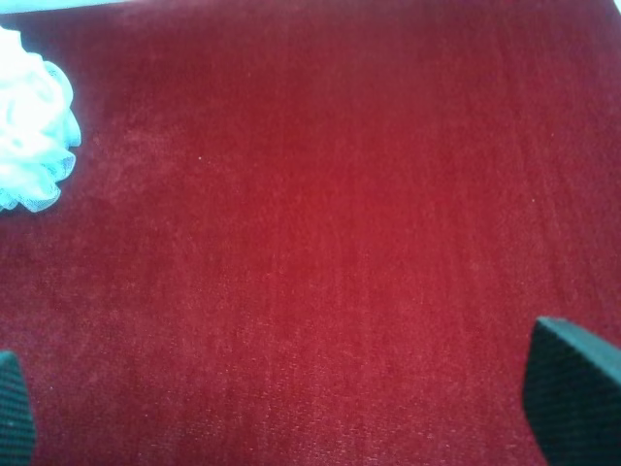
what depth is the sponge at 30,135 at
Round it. approximately 41 cm
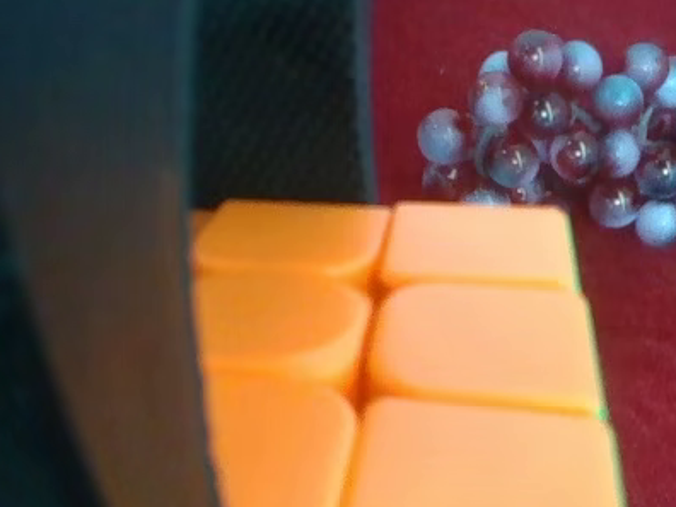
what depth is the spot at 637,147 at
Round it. approximately 35 cm
